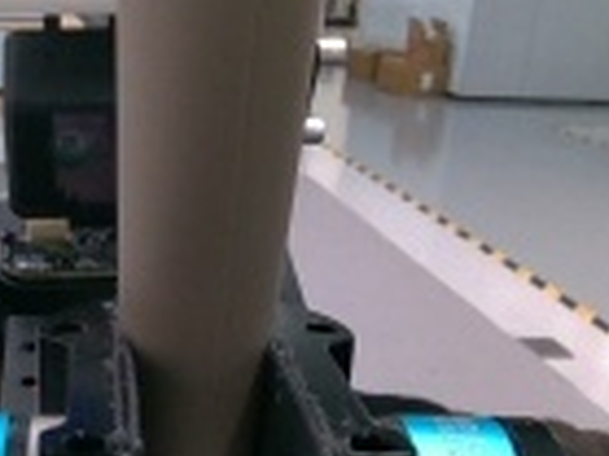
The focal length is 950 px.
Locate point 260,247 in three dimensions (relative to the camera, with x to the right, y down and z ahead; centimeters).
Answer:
(-0.4, 0.2, 8.3)

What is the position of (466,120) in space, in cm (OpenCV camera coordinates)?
(79.0, -53.2, 526.5)

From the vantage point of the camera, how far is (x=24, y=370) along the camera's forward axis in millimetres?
158

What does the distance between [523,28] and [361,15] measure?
973 millimetres

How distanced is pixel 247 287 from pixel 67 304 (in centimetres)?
10.1

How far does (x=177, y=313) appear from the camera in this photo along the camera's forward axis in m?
0.082

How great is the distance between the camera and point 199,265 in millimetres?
81

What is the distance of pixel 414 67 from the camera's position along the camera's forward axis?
5217 millimetres

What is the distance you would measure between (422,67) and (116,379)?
5.202 meters

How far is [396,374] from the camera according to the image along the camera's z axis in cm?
240.8

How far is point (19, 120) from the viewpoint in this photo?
0.157 m

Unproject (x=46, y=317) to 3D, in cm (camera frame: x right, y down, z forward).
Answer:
(-4.7, 1.6, 17.1)

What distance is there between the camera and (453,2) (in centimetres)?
509.6

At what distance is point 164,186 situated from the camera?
7.8 cm

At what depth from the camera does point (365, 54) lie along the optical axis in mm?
5408

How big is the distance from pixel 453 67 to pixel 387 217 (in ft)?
5.109

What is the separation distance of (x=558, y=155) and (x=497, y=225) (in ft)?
4.032

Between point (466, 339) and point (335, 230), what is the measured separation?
0.959 meters
